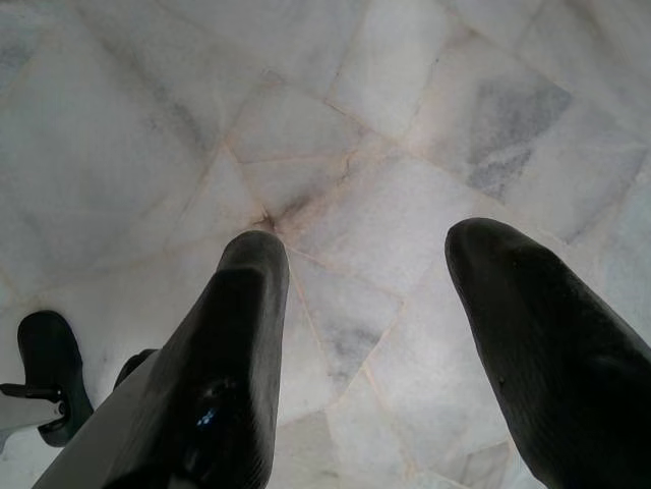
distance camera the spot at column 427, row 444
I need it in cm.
About 67.9cm
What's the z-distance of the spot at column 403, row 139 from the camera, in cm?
About 70.5cm
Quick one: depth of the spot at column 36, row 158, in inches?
About 24.9in
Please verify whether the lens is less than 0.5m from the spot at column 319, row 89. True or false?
False
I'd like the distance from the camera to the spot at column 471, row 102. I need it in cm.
About 72.7cm
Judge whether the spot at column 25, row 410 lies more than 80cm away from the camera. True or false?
False
